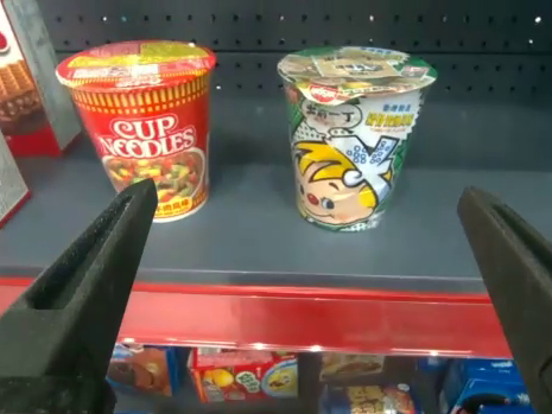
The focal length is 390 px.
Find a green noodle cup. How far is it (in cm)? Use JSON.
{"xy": [354, 135], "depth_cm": 21.5}
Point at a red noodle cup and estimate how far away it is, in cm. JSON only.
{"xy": [138, 125], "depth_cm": 22.1}
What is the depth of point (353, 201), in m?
0.250
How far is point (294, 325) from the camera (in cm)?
24.1
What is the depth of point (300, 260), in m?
0.246
